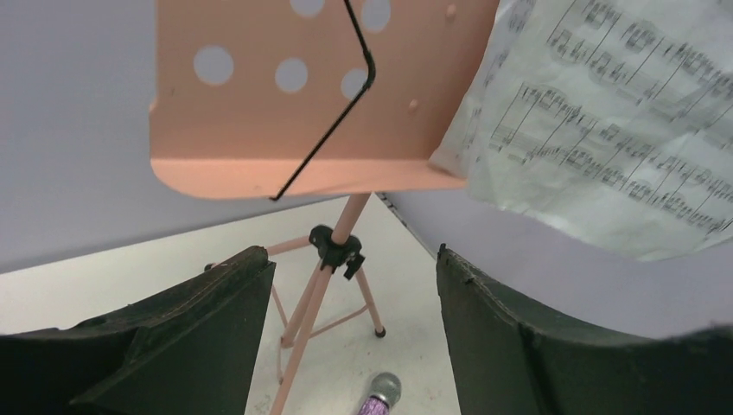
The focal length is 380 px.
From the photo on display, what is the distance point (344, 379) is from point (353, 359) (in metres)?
0.043

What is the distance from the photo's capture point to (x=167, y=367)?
72 millimetres

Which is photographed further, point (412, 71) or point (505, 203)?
point (412, 71)

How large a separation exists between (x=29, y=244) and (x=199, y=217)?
0.245 m

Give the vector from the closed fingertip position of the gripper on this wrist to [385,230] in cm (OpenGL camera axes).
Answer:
(5.8, -2.8, -77.9)

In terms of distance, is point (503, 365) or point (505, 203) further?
point (505, 203)

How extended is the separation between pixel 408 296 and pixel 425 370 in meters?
0.160

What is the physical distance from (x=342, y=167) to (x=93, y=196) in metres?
0.473

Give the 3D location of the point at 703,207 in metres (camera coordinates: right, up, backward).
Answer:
(0.197, 0.002, -0.214)

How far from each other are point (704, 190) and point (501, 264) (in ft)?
2.217

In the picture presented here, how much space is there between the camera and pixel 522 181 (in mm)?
198

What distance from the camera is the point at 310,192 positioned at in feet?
0.780

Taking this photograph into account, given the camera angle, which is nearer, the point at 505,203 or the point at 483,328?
the point at 483,328

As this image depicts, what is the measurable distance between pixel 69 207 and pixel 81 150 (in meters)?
0.100

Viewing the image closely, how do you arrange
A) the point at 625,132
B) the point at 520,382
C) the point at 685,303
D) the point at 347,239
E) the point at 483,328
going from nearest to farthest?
the point at 520,382
the point at 483,328
the point at 625,132
the point at 347,239
the point at 685,303

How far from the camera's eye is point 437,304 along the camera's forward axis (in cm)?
81.3

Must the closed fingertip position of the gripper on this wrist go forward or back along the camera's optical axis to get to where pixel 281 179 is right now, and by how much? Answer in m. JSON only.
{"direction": "forward", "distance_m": 0.089}

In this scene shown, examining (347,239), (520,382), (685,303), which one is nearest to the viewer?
(520,382)

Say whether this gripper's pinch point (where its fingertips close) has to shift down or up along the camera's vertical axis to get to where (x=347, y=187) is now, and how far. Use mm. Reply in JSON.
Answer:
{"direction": "up", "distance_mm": 34}

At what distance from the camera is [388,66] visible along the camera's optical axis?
0.794ft

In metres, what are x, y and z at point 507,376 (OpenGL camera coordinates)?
(0.028, -0.032, -0.072)

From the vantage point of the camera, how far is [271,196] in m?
0.222

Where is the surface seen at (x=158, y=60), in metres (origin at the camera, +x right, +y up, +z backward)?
(-0.100, 0.074, -0.181)

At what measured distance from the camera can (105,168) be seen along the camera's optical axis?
526 mm

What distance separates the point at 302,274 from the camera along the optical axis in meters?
0.736

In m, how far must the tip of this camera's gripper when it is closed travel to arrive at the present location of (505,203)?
0.102

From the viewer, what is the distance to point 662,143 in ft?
0.621
